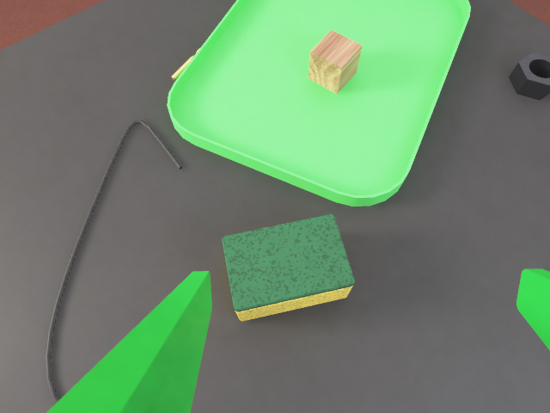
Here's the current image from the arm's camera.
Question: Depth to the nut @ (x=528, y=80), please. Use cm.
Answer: Roughly 39.1 cm

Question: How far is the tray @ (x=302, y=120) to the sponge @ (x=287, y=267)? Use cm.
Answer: Roughly 16.5 cm

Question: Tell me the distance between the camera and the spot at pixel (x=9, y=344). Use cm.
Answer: Roughly 31.1 cm

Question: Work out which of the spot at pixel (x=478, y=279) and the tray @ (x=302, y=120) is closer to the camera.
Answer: The spot at pixel (x=478, y=279)

